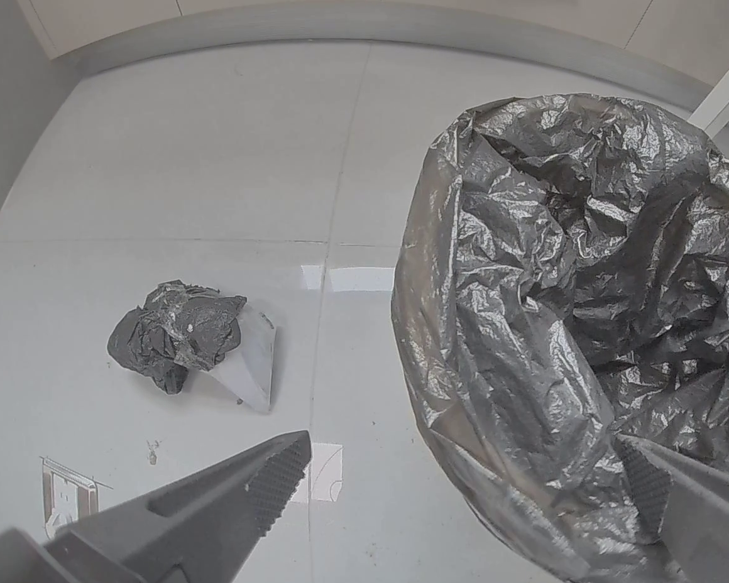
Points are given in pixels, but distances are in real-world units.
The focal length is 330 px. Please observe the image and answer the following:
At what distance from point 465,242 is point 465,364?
0.04m

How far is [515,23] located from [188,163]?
0.59 m

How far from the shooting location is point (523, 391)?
8.8cm

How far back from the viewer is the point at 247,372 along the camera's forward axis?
1.060 ft

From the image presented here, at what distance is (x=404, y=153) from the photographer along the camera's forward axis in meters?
0.45

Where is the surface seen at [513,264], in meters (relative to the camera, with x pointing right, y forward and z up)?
(0.050, 0.101, 0.009)

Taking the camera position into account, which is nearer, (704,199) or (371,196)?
(704,199)

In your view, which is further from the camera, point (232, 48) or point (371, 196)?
point (232, 48)

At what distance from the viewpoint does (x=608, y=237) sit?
0.15 metres

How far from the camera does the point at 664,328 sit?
147mm

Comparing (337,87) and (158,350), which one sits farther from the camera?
(337,87)

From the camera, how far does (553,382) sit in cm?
8.5

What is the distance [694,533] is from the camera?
3.5cm

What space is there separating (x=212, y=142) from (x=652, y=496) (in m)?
0.61

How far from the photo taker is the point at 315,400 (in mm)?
337

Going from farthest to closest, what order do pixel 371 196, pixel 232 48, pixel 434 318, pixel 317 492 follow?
1. pixel 232 48
2. pixel 371 196
3. pixel 317 492
4. pixel 434 318

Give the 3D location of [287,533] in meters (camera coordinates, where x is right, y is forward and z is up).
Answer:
(-0.091, 0.290, -0.241)

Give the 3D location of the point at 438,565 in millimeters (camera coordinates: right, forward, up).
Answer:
(57, 262, -277)

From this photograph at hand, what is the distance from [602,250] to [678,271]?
53 millimetres

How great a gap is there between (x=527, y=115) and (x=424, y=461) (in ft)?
1.02

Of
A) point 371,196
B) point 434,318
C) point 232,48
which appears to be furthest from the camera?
point 232,48

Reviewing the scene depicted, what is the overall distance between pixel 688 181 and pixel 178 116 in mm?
710

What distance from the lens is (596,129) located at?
0.420ft
